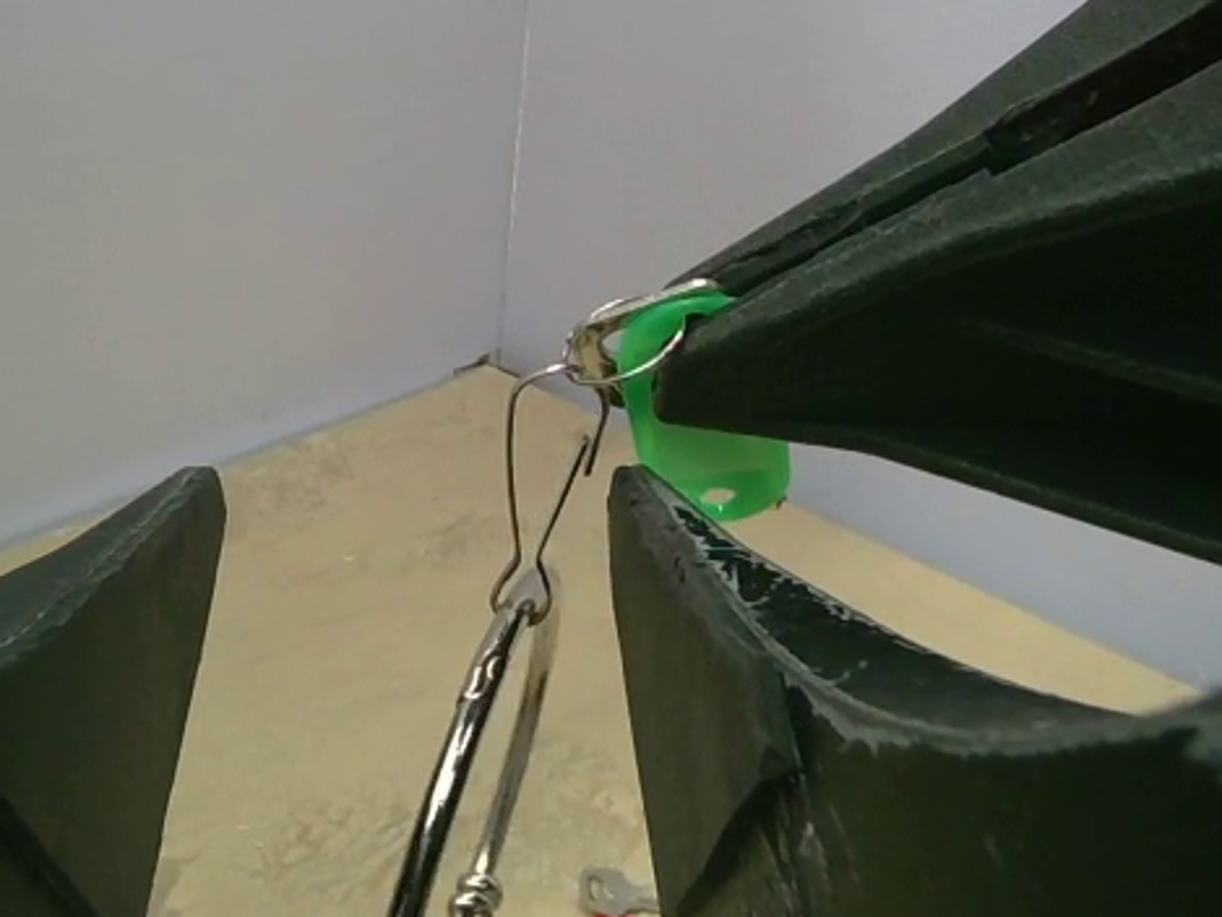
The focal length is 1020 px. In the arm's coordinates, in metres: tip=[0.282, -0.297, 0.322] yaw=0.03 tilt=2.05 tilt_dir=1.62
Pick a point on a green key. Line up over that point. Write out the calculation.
Green key: at (702, 441)
Going straight down, the gripper lands: below the image
Gap right in the image ≈ 0.041 m
Gap up in the image ≈ -0.001 m
Image right, in the arm's axes = (cos(yaw), sin(yaw)) = (cos(0.03), sin(0.03)) = (1.000, 0.030)
Image up, in the arm's axes = (-sin(yaw), cos(yaw)) = (-0.030, 1.000)
Move = gap right * image right + gap up * image up = 0.041 * (1.000, 0.030) + (-0.001) * (-0.030, 1.000) = (0.041, 0.000) m
Goal = tip + move = (0.282, -0.297) + (0.041, 0.000) = (0.323, -0.297) m
Length of the move = sqrt(0.041^2 + 0.000^2) = 0.041 m
Lined up before the move (within 0.02 m)? 0.041 >= 0.02, so no
